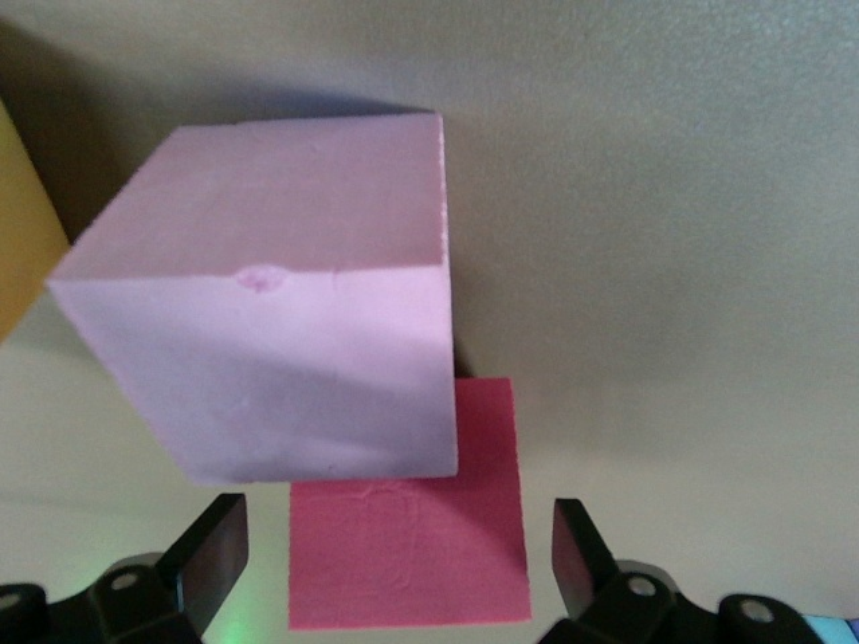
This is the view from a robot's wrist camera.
Question: From the middle of the image, which direction, left or right, should a sideways sweep go so that it meets the yellow block at column 34, row 244 on its way to the border?
Answer: left

Question: If a depth cutoff kept only the closer of the pink block at column 258, row 289 and the yellow block at column 34, row 244, would the pink block at column 258, row 289 be kept?
Answer: yes

Question: If the arm is centered on the pink block at column 258, row 289 and needs to be centered on the yellow block at column 34, row 244, does it move right or left in the camera view?
Answer: left

Question: Would the pink block at column 258, row 289 have to move leftward in the picture to reach its centre?
Answer: no

